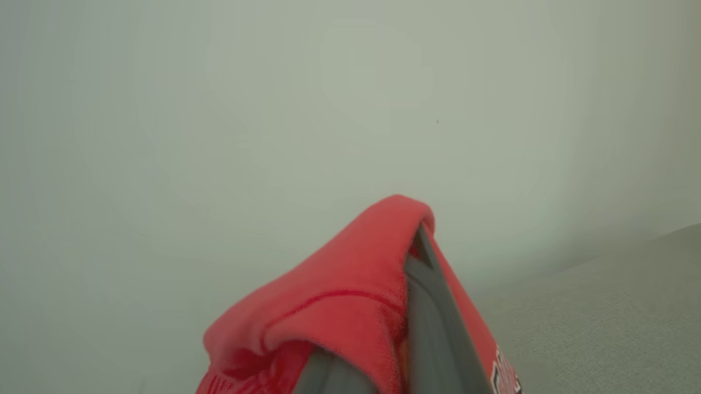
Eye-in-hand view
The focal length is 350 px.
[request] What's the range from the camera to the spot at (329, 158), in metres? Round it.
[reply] 0.60 m.
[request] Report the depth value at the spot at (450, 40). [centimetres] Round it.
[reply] 60 cm.
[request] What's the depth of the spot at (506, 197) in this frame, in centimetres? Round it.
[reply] 72 cm.
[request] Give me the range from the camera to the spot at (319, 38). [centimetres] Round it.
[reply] 55 cm.
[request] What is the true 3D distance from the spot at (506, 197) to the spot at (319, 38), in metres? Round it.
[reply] 0.48 m.
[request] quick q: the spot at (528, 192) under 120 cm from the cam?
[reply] Yes.
